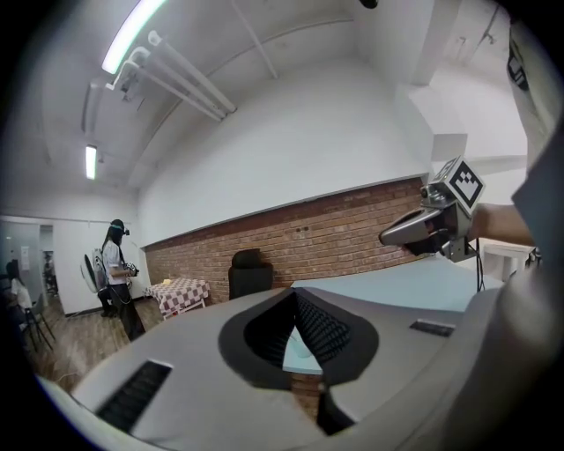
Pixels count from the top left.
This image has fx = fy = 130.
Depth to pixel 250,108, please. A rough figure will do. ~1135 millimeters
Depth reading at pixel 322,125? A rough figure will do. ~897 millimeters
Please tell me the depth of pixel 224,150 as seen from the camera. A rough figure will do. ~1229 millimeters
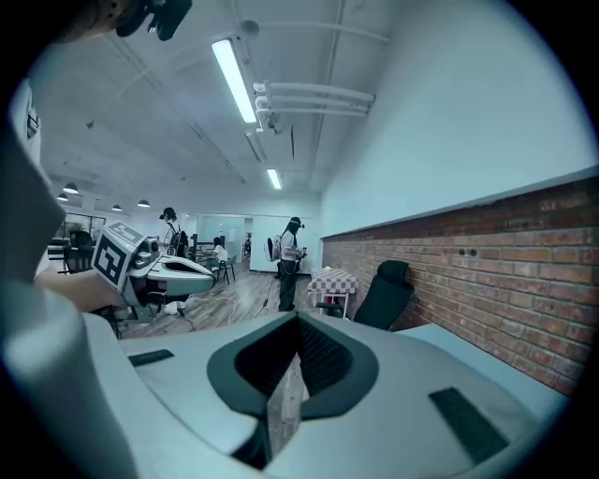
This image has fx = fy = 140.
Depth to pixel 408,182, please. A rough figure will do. ~751 millimeters
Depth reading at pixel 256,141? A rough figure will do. ~1871 millimeters
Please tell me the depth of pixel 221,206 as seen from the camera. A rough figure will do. ~4488 millimeters
